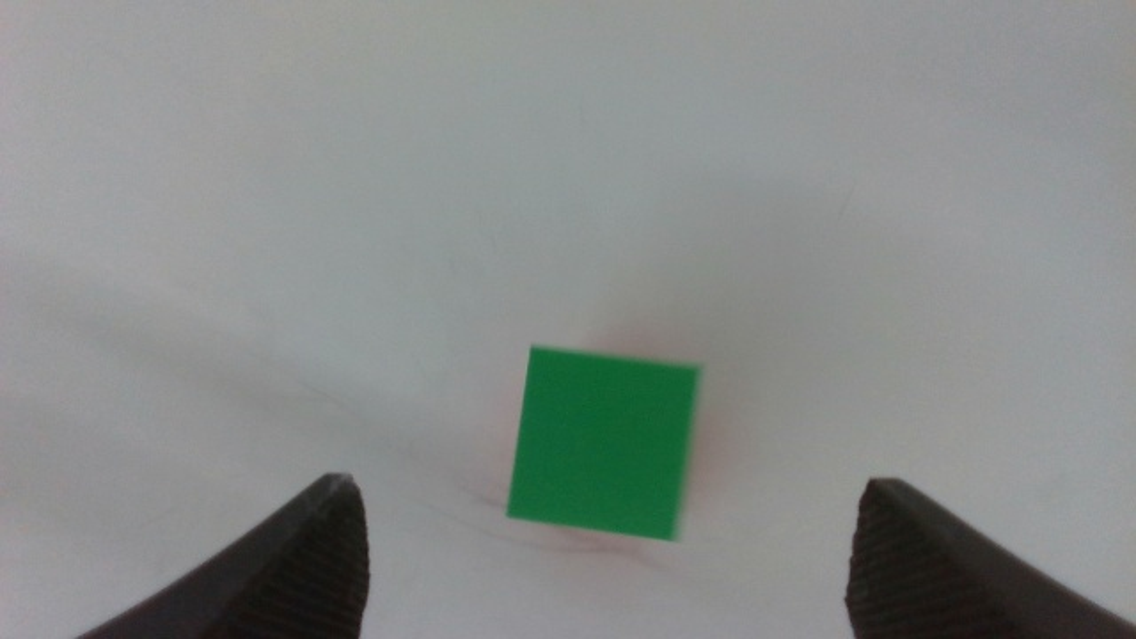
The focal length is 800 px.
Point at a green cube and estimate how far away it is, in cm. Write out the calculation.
Pixel: (609, 405)
Edges: (591, 527), (615, 356)
Size in the image = √((615 - 591)² + (527 - 356)²) = 173 px
Real size ≈ 4.9 cm
Distance = focal length × real size / size in the image = 800 × 4.9 / 173 = 22.7 cm
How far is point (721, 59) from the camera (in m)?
0.345
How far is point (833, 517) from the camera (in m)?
0.315
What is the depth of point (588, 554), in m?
0.319
